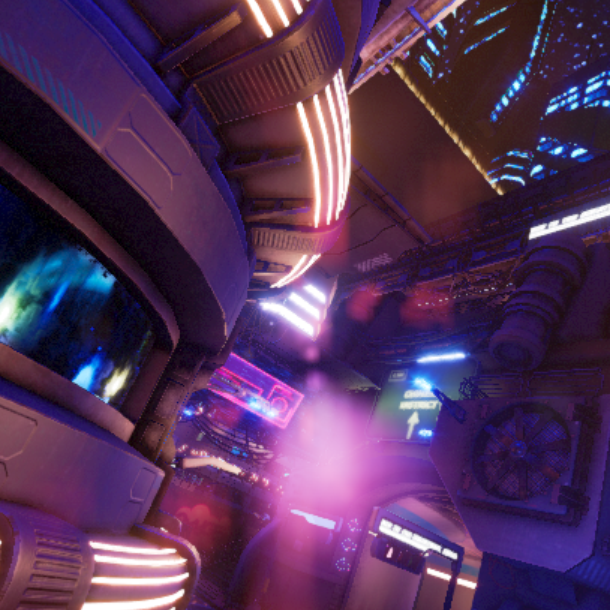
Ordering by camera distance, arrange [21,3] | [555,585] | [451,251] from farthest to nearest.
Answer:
[451,251] → [555,585] → [21,3]

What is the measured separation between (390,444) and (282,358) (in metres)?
8.92

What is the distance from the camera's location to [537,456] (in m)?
16.3

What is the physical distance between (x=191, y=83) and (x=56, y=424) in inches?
121

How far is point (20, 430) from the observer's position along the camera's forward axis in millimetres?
2967

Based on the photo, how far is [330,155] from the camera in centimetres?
519

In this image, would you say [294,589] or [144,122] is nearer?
[144,122]

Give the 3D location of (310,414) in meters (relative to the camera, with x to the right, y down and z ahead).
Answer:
(0.46, 8.27, 34.77)

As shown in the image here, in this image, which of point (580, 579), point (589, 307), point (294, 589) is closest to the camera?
point (580, 579)

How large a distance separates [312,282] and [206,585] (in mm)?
41013

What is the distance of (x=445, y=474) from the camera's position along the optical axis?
63.4 feet

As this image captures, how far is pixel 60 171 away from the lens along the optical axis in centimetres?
360

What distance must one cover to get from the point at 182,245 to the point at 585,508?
635 inches

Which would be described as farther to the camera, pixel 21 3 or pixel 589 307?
pixel 589 307

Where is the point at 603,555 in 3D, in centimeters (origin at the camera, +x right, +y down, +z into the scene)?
(944, 795, 1410)

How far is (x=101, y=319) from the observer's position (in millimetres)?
4370

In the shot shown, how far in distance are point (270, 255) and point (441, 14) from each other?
16248 mm

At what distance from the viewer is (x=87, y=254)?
4157 millimetres

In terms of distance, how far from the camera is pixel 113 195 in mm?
3724

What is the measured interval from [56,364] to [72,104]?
6.53 ft

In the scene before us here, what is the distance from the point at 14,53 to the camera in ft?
10.1

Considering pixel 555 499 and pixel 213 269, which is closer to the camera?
pixel 213 269

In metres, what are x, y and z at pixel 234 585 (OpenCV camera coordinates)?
(-4.87, 19.41, 30.92)
